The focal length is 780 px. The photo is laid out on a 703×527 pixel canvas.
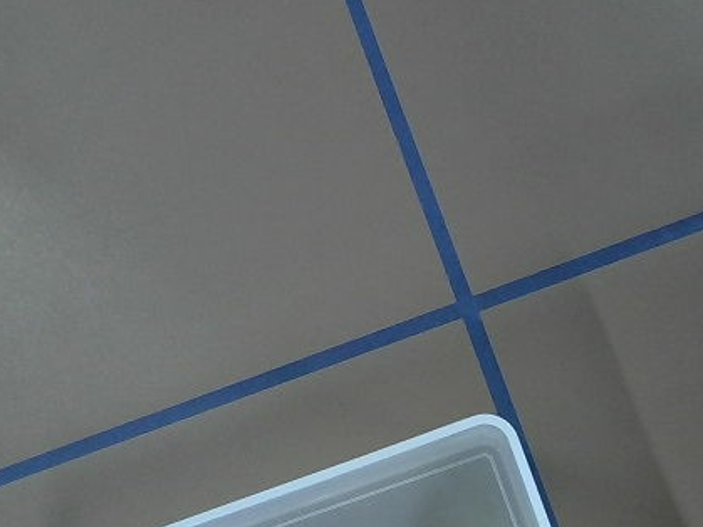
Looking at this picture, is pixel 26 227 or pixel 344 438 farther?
pixel 26 227

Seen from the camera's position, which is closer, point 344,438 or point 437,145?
point 344,438

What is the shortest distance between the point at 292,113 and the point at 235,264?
10.2cm

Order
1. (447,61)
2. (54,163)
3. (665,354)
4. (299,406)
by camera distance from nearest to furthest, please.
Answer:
(665,354) → (299,406) → (447,61) → (54,163)

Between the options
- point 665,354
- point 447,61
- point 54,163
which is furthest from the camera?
point 54,163

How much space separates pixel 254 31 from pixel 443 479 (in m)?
0.31

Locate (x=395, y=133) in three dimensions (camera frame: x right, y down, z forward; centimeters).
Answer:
(2.7, -7.9, 48.3)

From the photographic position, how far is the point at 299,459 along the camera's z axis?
0.45 metres

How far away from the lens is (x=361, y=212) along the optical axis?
475 mm

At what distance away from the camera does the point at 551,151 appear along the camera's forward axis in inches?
18.17

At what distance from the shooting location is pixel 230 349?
1.546 ft

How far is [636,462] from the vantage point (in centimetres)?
41.2

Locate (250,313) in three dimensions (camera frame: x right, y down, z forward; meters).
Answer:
(-0.061, 0.030, 0.474)

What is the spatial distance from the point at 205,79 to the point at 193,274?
12.8 cm

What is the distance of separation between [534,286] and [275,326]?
154mm

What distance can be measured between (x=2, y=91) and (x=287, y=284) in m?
0.24

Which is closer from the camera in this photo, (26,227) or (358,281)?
(358,281)

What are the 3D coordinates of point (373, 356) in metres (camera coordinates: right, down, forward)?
(0.013, 0.055, 0.454)

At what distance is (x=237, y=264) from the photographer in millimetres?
483

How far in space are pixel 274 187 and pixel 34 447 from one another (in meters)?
0.22

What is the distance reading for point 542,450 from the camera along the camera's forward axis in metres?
0.42

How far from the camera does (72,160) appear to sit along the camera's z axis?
1.712 feet

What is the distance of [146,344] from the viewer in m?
0.48
